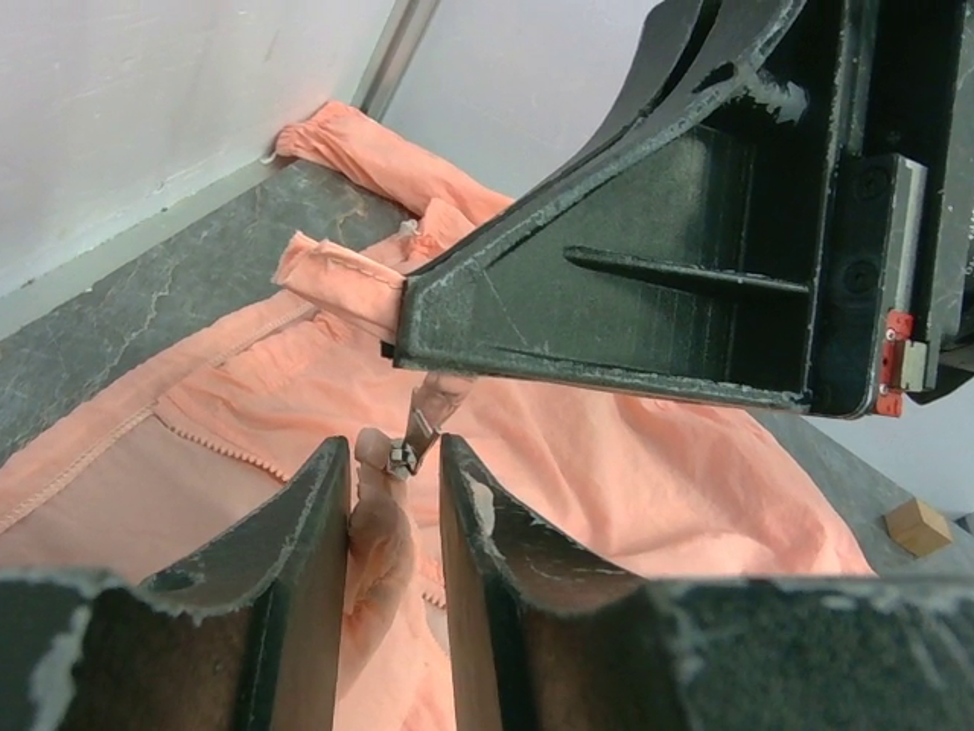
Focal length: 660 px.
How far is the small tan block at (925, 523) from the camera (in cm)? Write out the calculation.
Actual span ≈ 4.3 cm
Edges: (894, 540), (943, 515)
Span in the image = √((943 − 894)² + (540 − 515)²) = 55 px
Depth = focal length × actual span / span in the image = 660 × 4.3 / 55 = 51.6 cm
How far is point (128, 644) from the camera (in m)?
0.037
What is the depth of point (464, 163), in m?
0.645
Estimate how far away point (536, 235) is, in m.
0.121
